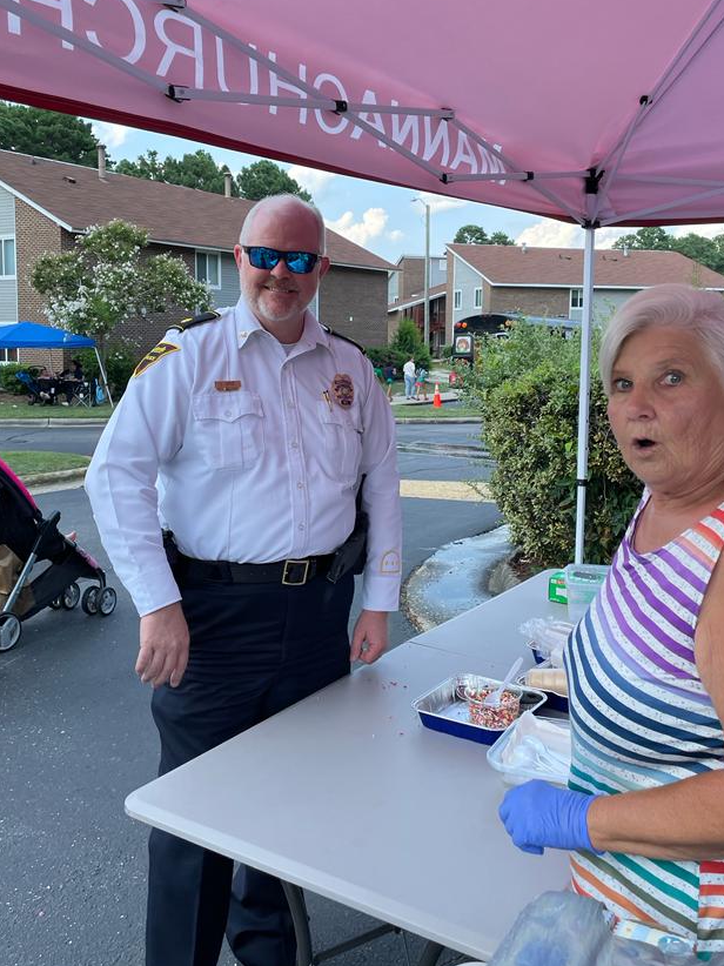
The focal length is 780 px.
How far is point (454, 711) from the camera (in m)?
1.993
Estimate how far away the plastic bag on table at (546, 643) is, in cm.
239.8
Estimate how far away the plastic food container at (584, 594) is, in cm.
260.0
